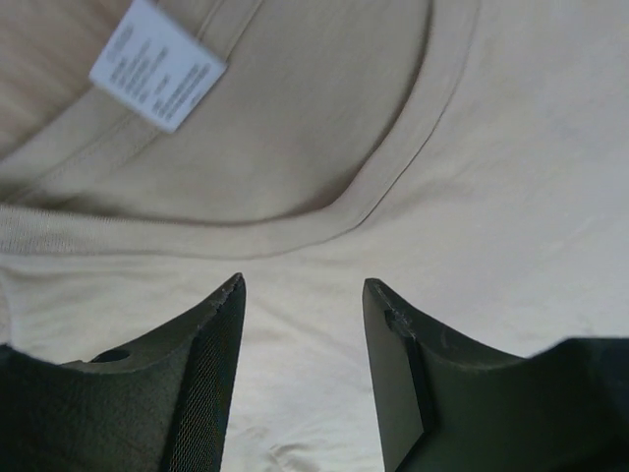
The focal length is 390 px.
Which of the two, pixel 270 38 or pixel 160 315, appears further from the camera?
pixel 160 315

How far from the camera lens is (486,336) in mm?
250

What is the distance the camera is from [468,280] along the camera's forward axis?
0.702ft

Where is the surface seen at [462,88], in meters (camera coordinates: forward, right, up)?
(0.147, 0.056, 0.058)

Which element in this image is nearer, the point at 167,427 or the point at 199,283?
the point at 167,427

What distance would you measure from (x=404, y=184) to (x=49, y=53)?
136 mm

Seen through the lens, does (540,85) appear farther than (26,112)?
Yes

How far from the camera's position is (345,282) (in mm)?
199

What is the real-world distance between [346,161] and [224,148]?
0.049 m

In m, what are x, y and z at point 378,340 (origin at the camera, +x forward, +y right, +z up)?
(0.120, 0.020, -0.032)

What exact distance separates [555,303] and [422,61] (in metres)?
0.185

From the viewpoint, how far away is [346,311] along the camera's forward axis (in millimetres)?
214

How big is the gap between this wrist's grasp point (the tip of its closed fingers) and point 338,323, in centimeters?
7.7

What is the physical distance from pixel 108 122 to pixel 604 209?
0.236 metres

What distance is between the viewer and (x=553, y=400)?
4.1 centimetres

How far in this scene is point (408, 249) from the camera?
0.192 metres

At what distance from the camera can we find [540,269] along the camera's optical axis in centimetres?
22.0

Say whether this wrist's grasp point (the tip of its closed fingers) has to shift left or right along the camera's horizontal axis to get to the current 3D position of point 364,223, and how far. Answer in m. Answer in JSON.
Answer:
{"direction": "right", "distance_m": 0.026}

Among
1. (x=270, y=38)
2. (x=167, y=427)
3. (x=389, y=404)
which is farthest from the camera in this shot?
(x=270, y=38)

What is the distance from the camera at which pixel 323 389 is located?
0.258 m

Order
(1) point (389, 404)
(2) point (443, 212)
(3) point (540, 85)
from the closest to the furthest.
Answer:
(1) point (389, 404)
(3) point (540, 85)
(2) point (443, 212)

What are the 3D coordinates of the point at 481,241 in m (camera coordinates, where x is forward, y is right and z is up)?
(0.198, 0.085, -0.002)

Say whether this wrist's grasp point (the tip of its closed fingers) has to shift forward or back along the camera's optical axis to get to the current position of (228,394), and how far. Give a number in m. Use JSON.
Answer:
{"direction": "back", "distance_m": 0.033}

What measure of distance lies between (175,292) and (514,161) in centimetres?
16.9

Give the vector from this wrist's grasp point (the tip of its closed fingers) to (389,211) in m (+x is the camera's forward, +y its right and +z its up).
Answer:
(0.027, 0.037, 0.030)

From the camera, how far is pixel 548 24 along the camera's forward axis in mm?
139

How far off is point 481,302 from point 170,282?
0.174m
